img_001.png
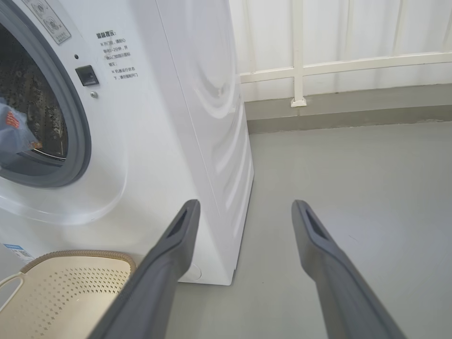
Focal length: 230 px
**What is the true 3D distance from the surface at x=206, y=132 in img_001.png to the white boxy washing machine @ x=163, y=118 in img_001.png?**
4.3 in

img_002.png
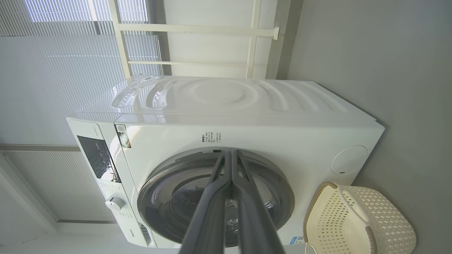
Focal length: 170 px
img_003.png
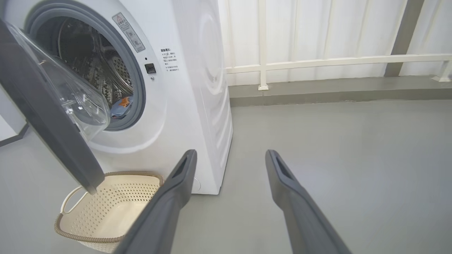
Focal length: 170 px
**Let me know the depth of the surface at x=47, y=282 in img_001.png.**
20.1 in

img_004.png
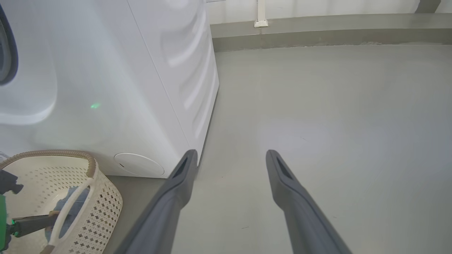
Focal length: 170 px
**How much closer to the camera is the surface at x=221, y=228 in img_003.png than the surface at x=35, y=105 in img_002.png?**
30.2 in

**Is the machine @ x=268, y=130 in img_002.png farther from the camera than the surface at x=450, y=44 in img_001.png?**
no

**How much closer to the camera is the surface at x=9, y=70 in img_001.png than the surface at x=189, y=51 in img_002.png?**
22.6 in

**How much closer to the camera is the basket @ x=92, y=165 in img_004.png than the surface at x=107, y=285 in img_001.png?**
8.5 in

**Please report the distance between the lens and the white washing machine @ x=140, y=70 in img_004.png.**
8.6 in

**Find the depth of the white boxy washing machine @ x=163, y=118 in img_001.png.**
10.6 in

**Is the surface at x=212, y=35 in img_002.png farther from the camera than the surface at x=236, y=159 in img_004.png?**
yes

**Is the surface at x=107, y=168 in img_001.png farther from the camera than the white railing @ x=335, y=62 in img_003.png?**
no

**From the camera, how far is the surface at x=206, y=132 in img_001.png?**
14.5 in

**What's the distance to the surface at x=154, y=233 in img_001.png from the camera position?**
16.1 in

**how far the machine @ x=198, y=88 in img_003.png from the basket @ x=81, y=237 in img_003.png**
17.7 in

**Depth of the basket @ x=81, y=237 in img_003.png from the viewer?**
15.2 in

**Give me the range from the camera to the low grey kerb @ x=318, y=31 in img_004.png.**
30.7 in

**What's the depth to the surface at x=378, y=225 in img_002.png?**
12.3 in

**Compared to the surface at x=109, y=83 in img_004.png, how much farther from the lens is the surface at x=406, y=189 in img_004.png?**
4.3 in

